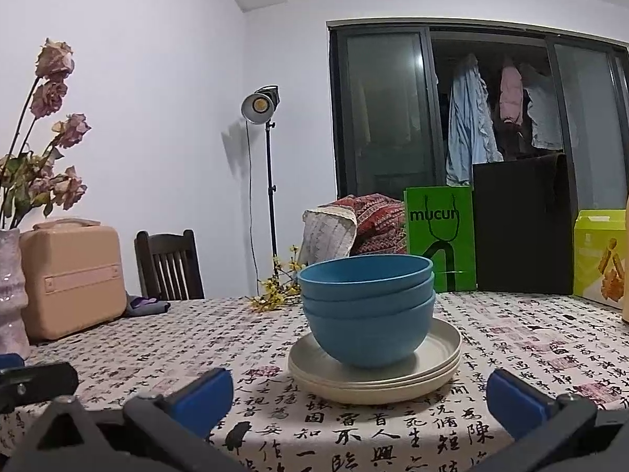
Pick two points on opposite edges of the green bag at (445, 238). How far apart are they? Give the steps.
True size ≈ 18.2 cm
Edges: (406, 241), (474, 237)
Size in the image = √((474 − 406)² + (241 − 237)²) = 68 px
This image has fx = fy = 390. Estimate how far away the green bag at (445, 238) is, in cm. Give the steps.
Depth = focal length × true size / size in the image = 390 × 18.2 / 68 = 104.4 cm
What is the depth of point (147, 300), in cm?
99.7
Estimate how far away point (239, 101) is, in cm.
231.1
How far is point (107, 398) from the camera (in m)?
0.400
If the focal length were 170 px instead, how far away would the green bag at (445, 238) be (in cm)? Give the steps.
Depth = focal length × true size / size in the image = 170 × 18.2 / 68 = 45.5 cm
